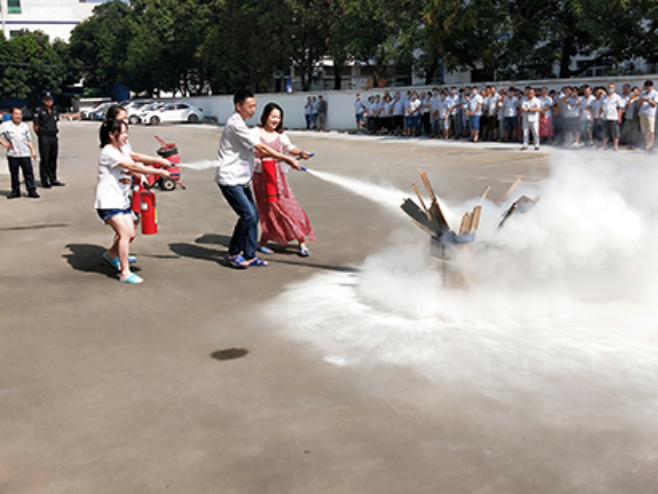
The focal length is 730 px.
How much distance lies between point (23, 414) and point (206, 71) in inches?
2292

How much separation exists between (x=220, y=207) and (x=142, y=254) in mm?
3647

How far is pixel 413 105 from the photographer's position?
28115mm

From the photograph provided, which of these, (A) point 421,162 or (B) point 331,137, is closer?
(A) point 421,162

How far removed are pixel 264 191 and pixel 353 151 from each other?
1438 centimetres

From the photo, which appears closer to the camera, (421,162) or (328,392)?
(328,392)

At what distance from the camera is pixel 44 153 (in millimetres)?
14756

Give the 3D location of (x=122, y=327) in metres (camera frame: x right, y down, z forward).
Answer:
(-1.74, 0.68, 6.11)

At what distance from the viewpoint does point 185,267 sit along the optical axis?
27.1 feet

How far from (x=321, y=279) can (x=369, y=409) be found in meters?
3.13

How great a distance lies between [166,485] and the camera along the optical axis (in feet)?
12.0

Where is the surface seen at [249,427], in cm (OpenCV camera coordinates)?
(-46, 105, 429)

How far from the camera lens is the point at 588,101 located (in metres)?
20.9

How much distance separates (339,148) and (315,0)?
50.5ft

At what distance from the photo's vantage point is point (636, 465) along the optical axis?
3.87 meters

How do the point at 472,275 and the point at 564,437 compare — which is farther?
the point at 472,275

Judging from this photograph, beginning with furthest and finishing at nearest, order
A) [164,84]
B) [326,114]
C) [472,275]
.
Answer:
1. [164,84]
2. [326,114]
3. [472,275]

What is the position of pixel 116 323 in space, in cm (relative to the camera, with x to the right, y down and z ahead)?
(-183, 66, 624)

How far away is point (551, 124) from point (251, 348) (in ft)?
62.3

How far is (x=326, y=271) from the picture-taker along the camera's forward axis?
25.8 feet

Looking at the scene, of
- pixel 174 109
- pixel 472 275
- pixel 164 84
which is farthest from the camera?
pixel 164 84

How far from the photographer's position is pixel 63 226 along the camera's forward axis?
10865 mm

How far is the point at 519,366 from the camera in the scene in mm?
5111
